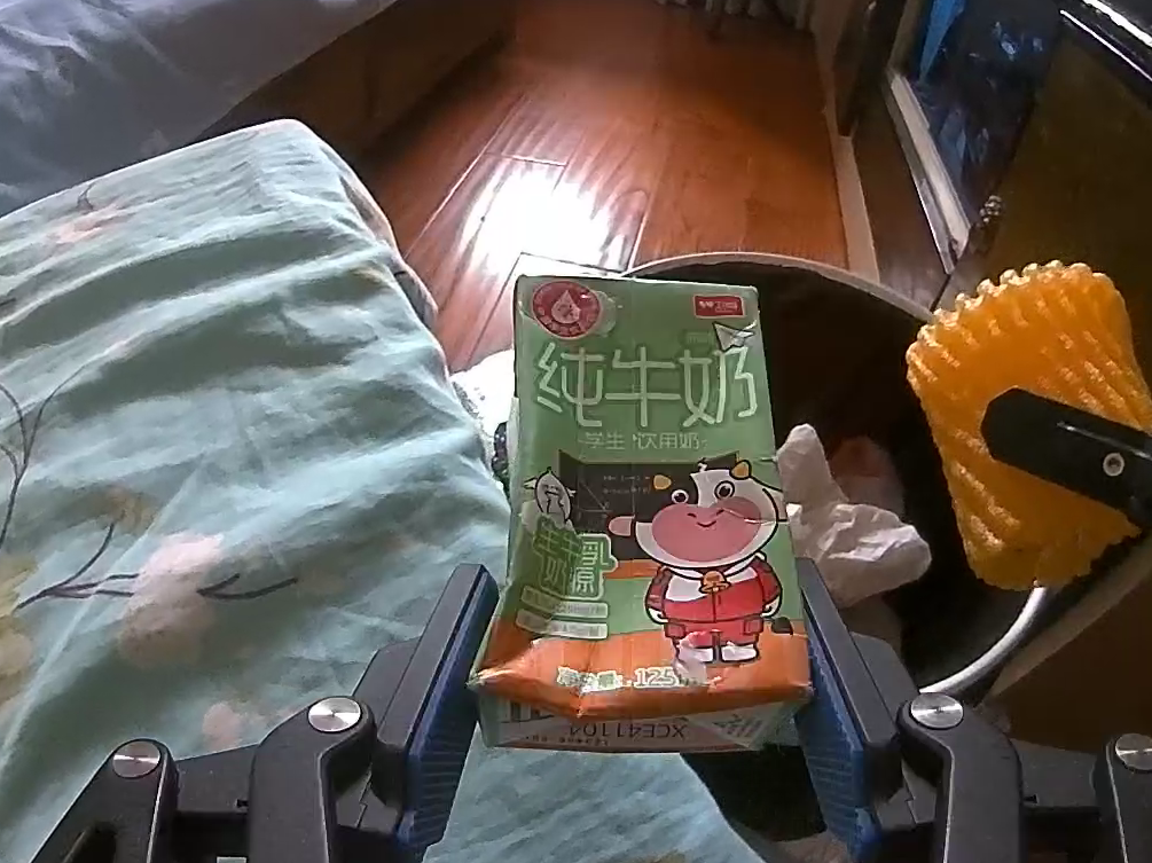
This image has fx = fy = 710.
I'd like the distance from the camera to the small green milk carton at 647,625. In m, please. Estimated at 0.097 metres.
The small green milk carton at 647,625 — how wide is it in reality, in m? 0.042 metres wide.
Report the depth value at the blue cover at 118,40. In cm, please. That's 45.7 centimetres.
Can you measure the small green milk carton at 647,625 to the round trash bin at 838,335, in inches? My estimate is 9.3 inches.
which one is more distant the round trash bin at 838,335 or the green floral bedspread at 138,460 Probably the round trash bin.
